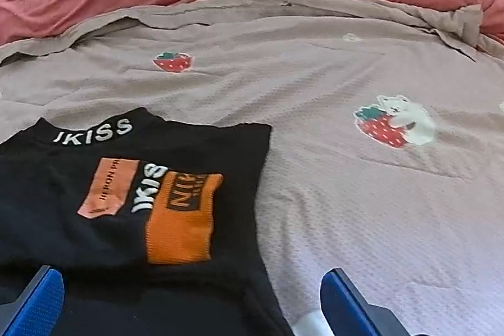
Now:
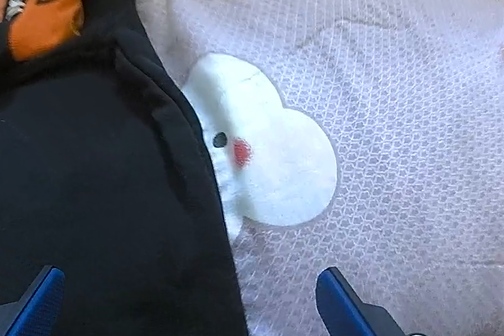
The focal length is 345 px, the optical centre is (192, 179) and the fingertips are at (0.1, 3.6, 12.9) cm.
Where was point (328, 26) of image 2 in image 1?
[401, 287]
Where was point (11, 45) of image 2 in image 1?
[148, 252]
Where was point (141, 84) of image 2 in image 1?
[268, 327]
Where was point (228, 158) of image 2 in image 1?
out of view
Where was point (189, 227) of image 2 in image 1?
out of view
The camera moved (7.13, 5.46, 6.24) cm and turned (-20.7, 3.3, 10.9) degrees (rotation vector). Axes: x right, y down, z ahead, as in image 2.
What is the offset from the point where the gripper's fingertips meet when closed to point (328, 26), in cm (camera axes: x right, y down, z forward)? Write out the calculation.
Same point in image 1: (401, 287)
Lens distortion: too large to triangulate
Estimated depth ~ 16.6 cm
Right of the camera ~ 7.5 cm
Down from the camera ~ -8.4 cm
From the fingertips = (right, down, depth) - fingertips = (7.5, -8.4, 16.6) - (0.1, 3.6, 12.9) = (7.4, -12.0, 3.7) cm
Between the fingers? no
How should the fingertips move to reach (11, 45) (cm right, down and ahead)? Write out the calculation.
Same point in image 1: (148, 252)
Lens distortion: too large to triangulate
Estimated depth ~ 18.9 cm
Right of the camera ~ -11.7 cm
Down from the camera ~ -8.6 cm
From the fingertips = (right, down, depth) - fingertips = (-11.7, -8.6, 18.9) - (0.1, 3.6, 12.9) = (-11.8, -12.2, 6.0) cm
Between the fingers? no
